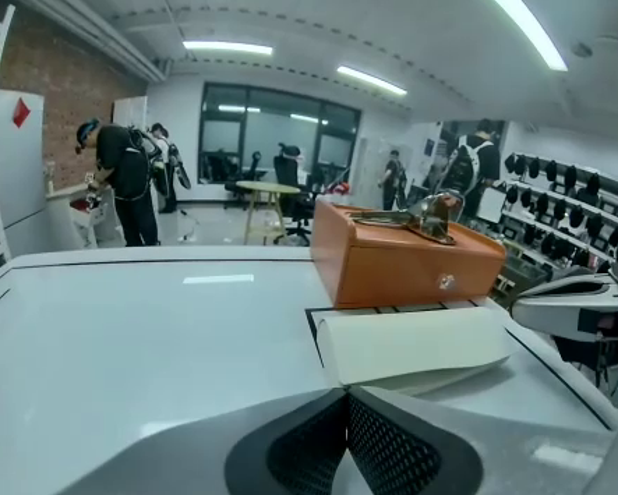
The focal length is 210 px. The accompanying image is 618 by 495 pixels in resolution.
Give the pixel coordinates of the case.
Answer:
(391, 269)

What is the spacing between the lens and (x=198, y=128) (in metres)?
4.19

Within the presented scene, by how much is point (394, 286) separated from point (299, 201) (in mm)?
2363

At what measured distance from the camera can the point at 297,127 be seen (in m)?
4.58

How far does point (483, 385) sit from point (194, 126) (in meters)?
5.49

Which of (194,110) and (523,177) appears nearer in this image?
(523,177)

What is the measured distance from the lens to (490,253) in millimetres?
213

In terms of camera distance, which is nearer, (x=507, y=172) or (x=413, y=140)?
(x=507, y=172)

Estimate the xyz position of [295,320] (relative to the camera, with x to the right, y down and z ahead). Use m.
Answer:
(-0.013, 0.062, 0.176)

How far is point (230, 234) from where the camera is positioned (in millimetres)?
2929

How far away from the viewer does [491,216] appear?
200.4 cm

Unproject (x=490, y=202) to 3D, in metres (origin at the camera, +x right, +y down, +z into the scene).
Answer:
(2.121, -0.623, 1.969)

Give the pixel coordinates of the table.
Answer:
(113, 328)

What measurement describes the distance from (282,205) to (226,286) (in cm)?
231.0

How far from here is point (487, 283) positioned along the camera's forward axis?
0.746 ft

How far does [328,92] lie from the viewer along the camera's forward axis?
14.199ft

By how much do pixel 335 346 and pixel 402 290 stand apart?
0.12 m

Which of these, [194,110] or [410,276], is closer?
[410,276]

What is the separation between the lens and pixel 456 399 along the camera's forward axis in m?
0.10
